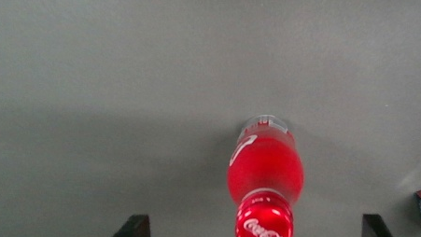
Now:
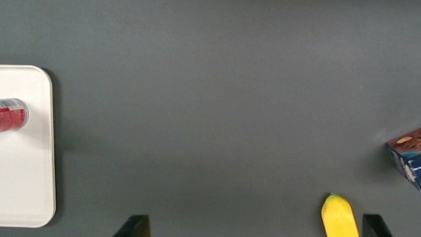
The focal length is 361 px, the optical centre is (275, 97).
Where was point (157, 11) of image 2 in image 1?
out of view
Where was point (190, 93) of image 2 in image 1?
[109, 98]
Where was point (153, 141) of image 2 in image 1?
[44, 171]
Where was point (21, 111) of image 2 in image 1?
out of view
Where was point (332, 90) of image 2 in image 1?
[341, 107]
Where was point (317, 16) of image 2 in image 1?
out of view
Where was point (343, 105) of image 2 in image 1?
[357, 133]
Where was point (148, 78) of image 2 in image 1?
[38, 68]
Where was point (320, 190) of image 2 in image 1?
out of view
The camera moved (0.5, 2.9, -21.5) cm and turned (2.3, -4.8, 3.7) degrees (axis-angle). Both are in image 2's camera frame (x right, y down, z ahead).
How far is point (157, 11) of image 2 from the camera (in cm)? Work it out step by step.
In image 1: out of view, so can't triangulate
Depth by eye ≈ 56.2 cm
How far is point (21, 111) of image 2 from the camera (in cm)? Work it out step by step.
In image 1: out of view, so can't triangulate
Depth by eye ≈ 56.6 cm
